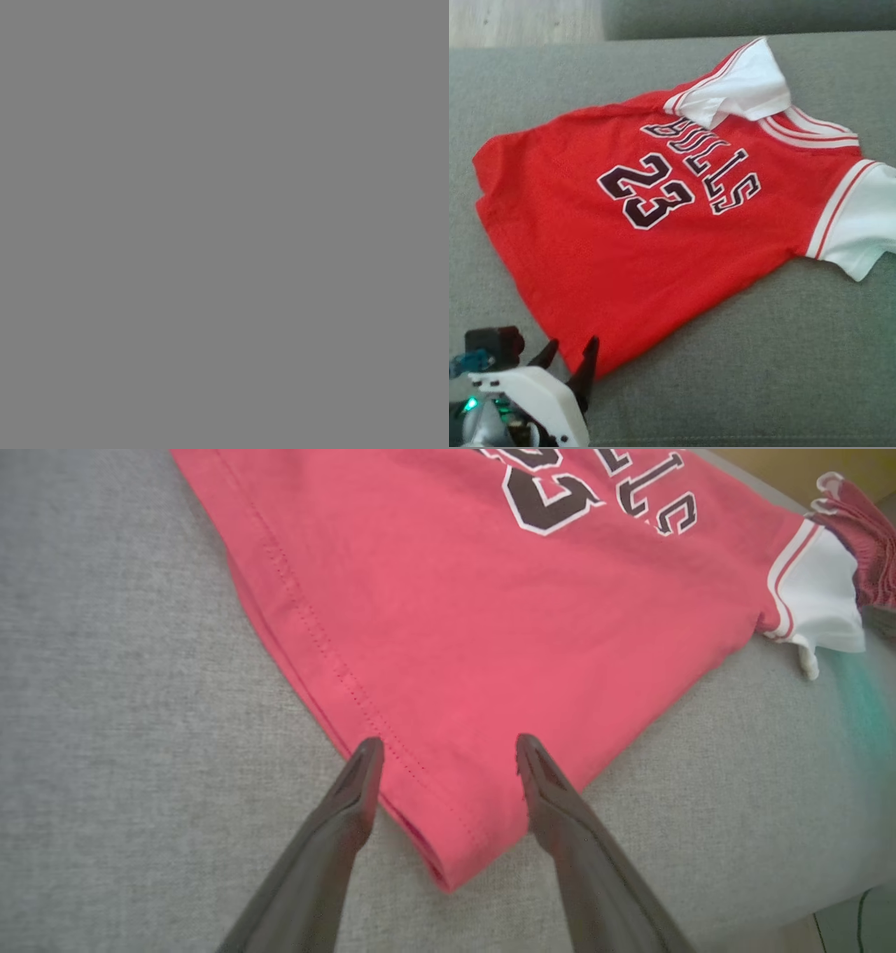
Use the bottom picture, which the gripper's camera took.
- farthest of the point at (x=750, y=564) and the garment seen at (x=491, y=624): the point at (x=750, y=564)
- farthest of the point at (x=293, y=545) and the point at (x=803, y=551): the point at (x=803, y=551)
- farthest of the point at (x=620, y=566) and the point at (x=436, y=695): the point at (x=620, y=566)
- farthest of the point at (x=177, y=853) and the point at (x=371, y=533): the point at (x=371, y=533)
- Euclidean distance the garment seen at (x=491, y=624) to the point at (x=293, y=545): 87 mm
